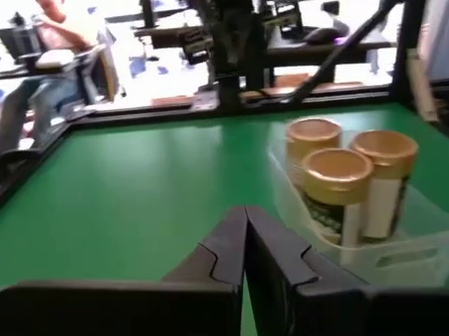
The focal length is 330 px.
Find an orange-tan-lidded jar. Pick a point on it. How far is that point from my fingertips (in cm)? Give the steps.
Where the fingertips would meet: at (244, 219), depth ≈ 11.0 cm
Orange-tan-lidded jar: at (384, 145), depth ≈ 30.3 cm
Forward = object depth - fingertip depth = 30.3 - 11.0 = 19.3 cm
Right of the fingertips ≈ 14.9 cm
Down from the fingertips ≈ -3.5 cm
Straight-line distance = √(forward² + right² + down²) = √(19.3² + 14.9² + (-3.5)²) = 24.6 cm
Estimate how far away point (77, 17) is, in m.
2.235
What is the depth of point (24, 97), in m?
2.383
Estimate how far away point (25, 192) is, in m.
0.514
